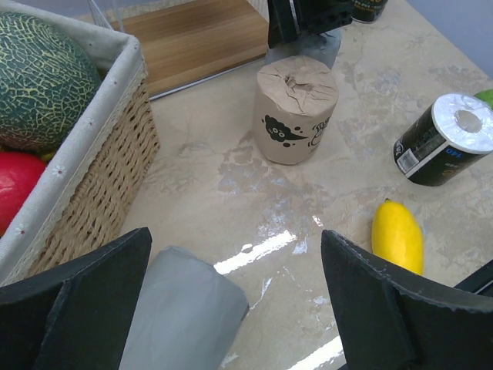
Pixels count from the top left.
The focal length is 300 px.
<question>Which direction, right or left, must x grow across the image so that the tan printed roll gets a smaller x than the green fruit at pixel x=50, y=80?</question>
<answer>left</answer>
<question>For an observer way out past the green fruit at pixel x=50, y=80 and the tan printed roll, facing the camera, which would be the foreground object, the green fruit at pixel x=50, y=80 or the tan printed roll?</question>
<answer>the tan printed roll</answer>
<question>Which way, left or right, would I slide the gripper in a photo edit to move it toward the tan printed roll?</question>
<answer>right</answer>
<question>If depth keying removed only the more distant of the tan printed roll and the green fruit at pixel x=50, y=80, would the green fruit at pixel x=50, y=80 disappear from the picture?</question>
<answer>no</answer>
<question>Would a rule saying the gripper must be to the right of the green fruit at pixel x=50, y=80, in the camera's view, be satisfied?</question>
<answer>yes</answer>
